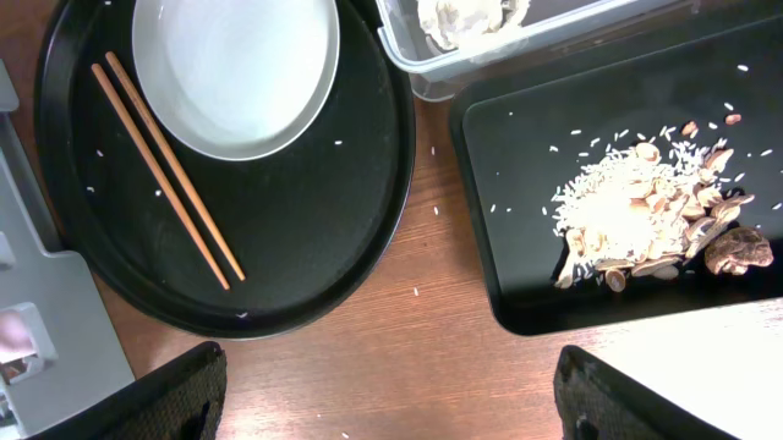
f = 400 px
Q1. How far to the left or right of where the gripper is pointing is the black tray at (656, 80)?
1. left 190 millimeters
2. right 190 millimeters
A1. 2

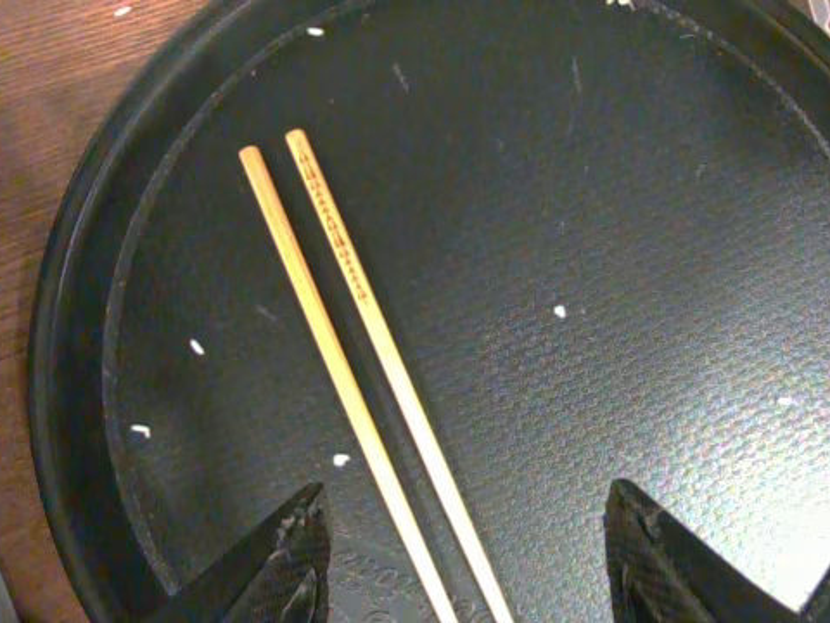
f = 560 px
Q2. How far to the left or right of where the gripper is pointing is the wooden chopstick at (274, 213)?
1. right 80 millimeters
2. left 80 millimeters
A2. 2

